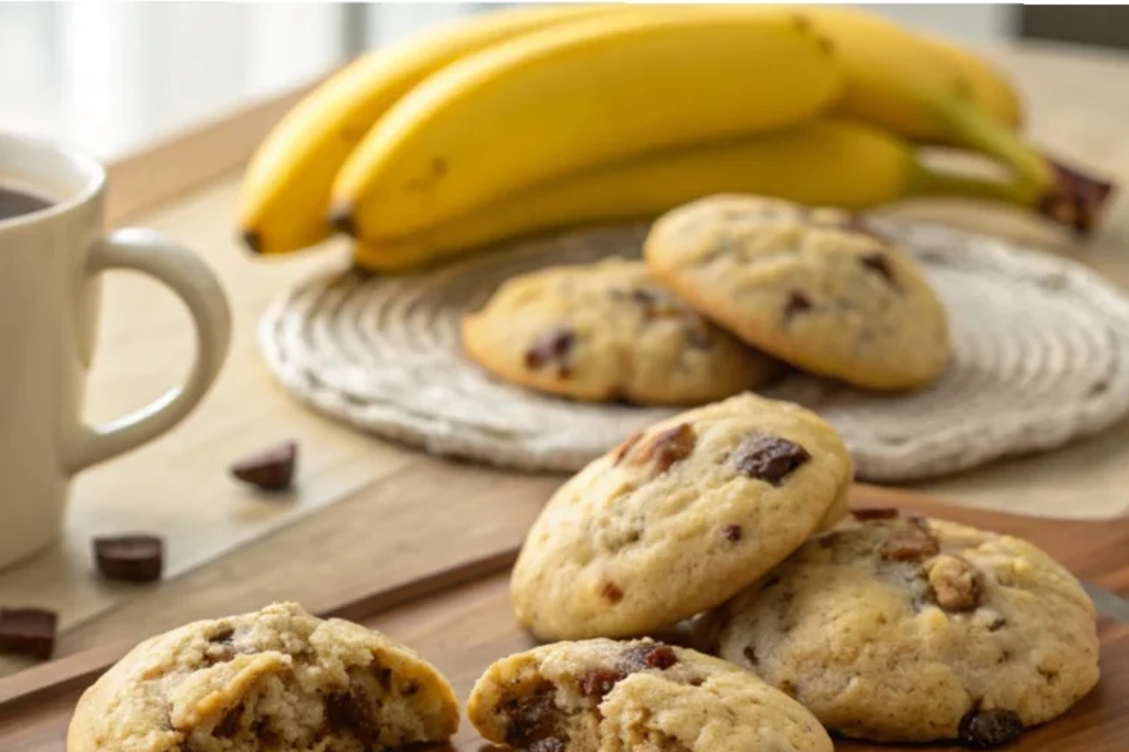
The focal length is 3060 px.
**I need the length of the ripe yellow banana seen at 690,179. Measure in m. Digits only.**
0.184

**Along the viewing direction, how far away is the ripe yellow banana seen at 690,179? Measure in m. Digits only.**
0.846

